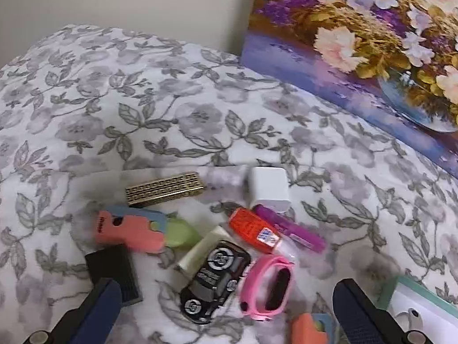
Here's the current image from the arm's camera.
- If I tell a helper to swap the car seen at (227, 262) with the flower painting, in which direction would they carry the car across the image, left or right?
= right
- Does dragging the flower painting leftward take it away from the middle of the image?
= no
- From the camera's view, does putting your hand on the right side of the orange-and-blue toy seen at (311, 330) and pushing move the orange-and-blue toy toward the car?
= yes
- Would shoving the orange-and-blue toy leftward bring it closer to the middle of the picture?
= yes
